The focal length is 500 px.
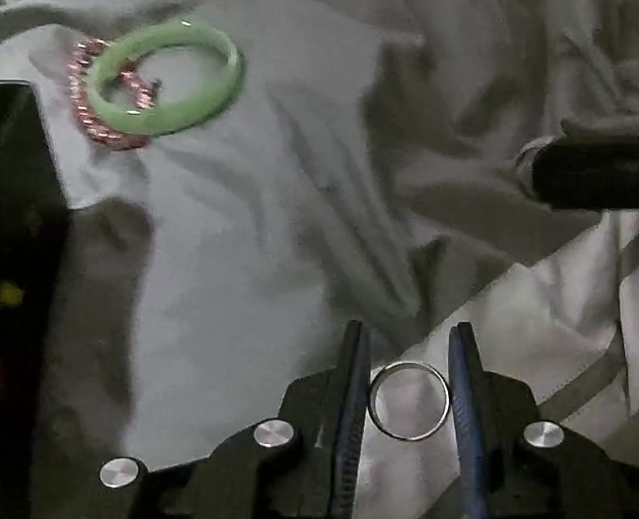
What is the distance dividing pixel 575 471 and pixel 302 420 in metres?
0.05

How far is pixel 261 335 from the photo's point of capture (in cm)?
15.3

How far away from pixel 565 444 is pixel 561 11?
25.4 cm

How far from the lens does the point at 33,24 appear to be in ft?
0.73

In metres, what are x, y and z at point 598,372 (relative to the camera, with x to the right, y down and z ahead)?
(0.090, 0.039, 0.145)

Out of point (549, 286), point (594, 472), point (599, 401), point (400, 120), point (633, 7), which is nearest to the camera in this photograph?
point (594, 472)

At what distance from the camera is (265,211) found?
0.17m

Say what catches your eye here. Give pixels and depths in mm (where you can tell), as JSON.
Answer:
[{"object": "black box", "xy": [17, 169], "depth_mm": 130}, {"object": "plain silver ring", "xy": [409, 401]}]

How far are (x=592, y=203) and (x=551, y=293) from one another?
56 mm

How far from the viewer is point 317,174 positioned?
18.3 centimetres

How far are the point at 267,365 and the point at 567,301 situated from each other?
0.10 m

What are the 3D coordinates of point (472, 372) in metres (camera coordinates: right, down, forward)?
(0.031, 0.024, 0.098)

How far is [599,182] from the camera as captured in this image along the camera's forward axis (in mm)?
108

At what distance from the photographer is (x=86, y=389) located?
0.15 meters

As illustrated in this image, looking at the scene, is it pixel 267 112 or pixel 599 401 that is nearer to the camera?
pixel 599 401

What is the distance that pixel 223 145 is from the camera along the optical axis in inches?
7.51

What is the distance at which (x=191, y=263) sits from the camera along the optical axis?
16.6 cm

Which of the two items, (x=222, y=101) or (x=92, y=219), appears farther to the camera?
(x=222, y=101)
